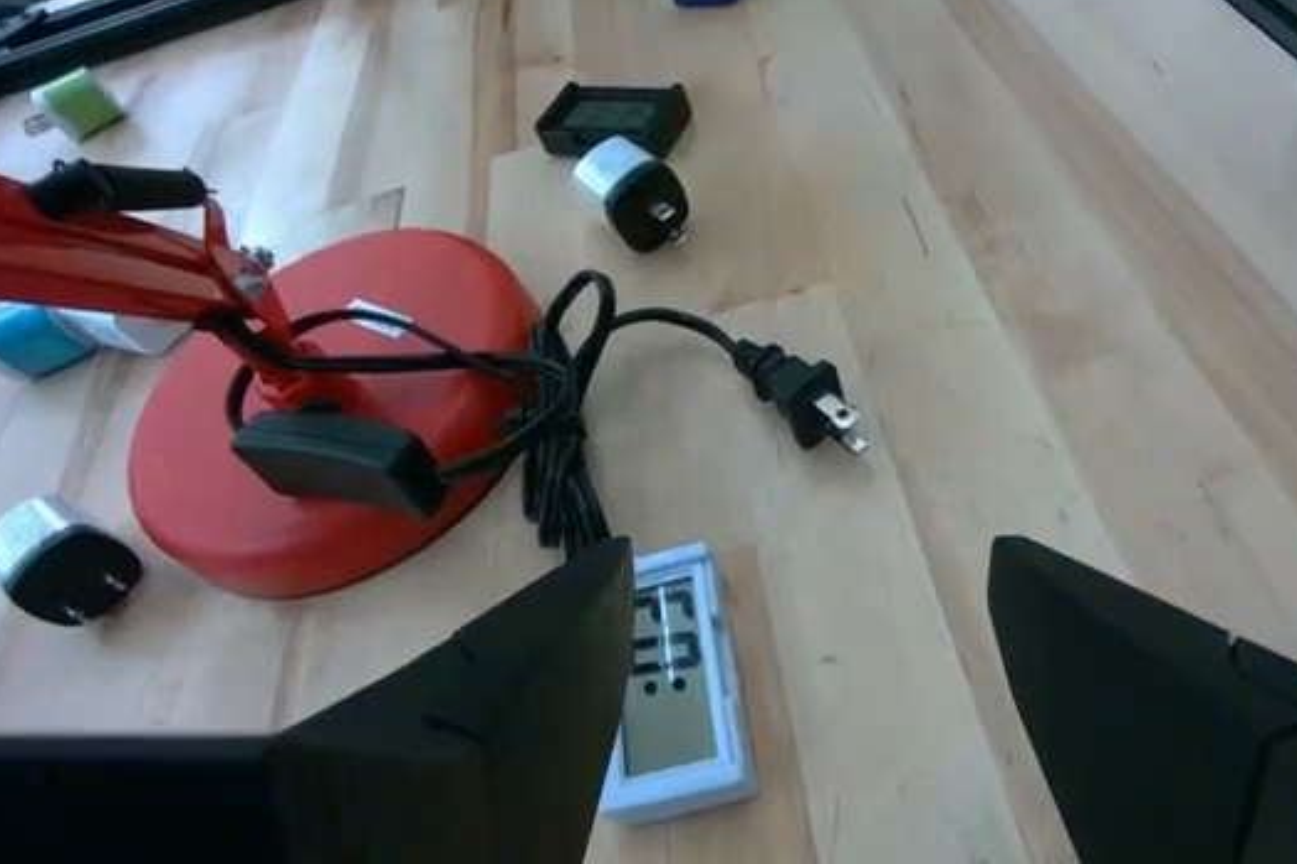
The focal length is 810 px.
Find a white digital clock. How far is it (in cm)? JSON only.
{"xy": [679, 773], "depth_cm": 18.0}
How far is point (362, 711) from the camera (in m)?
0.061
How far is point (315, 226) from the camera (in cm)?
37.4
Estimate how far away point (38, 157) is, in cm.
49.3
